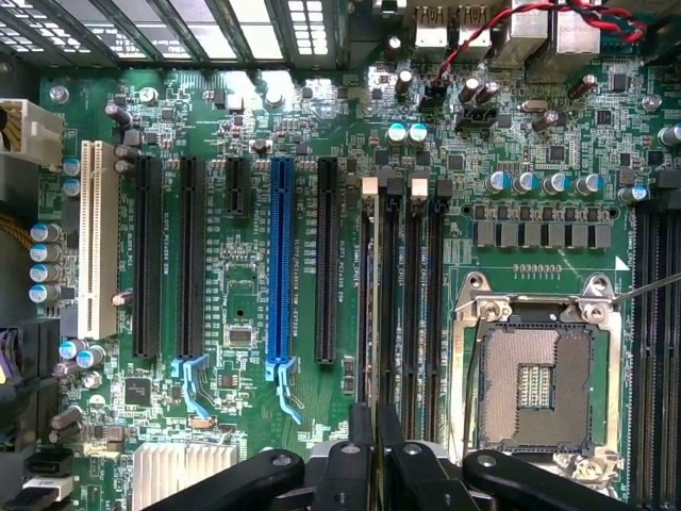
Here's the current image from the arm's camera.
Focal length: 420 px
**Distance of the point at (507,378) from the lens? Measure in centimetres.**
~18.9 centimetres

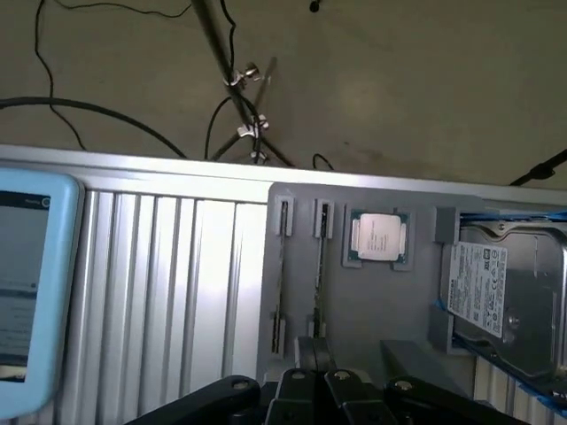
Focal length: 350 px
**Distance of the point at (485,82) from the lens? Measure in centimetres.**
~122.0 centimetres

